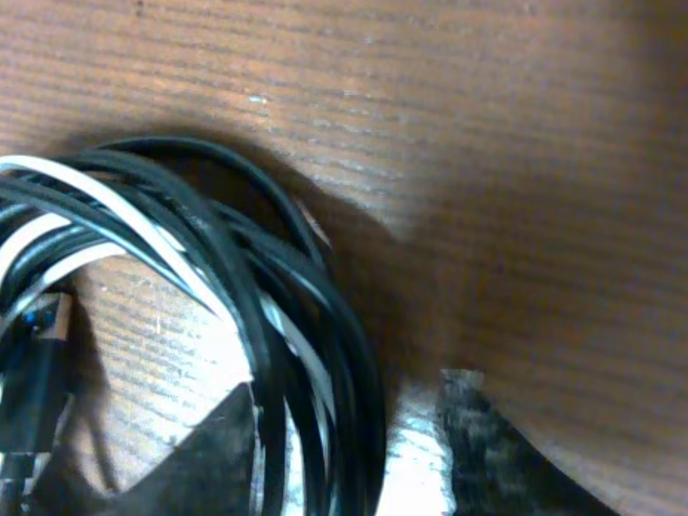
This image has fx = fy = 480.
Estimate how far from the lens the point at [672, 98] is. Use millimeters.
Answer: The point at [672, 98] sits about 91 millimeters away.
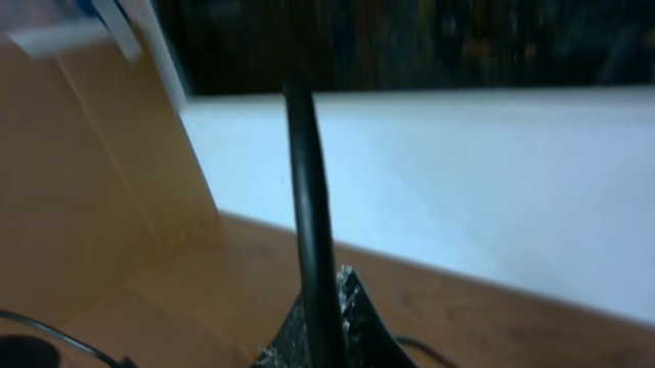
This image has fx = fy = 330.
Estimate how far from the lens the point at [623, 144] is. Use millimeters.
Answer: The point at [623, 144] sits about 453 millimeters away.
